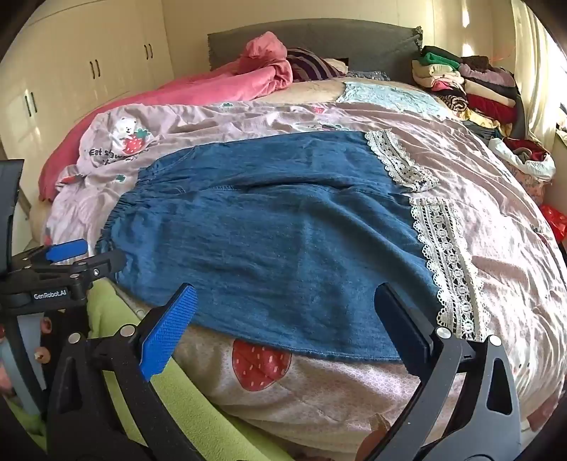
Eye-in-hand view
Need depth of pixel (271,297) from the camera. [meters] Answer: approx. 0.187 meters
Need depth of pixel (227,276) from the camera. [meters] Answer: approx. 0.206 meters
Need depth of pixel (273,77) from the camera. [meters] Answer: approx. 0.979 meters
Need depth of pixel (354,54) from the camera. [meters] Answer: approx. 1.427 meters
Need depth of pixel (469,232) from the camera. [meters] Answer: approx. 0.203 meters
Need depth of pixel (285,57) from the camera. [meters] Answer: approx. 1.239 meters
